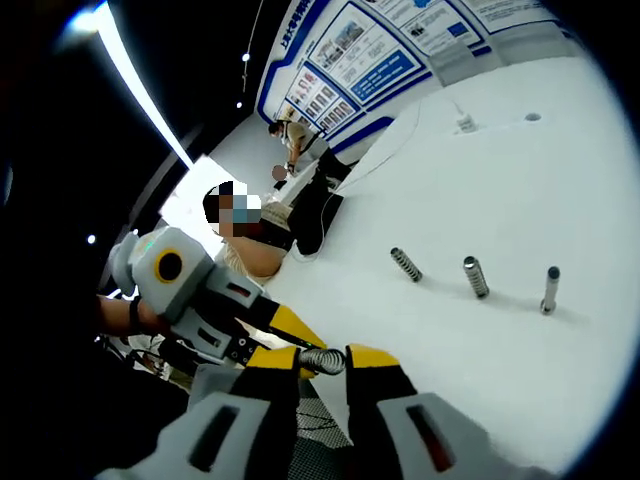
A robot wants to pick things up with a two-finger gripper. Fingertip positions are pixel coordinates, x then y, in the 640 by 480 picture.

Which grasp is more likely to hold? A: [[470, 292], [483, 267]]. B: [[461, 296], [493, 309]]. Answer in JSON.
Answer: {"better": "A", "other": "slips"}

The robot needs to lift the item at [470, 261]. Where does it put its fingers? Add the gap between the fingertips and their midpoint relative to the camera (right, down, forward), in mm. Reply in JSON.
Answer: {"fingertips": [[474, 301], [479, 258]], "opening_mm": 46, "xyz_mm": [143, 29, 157]}

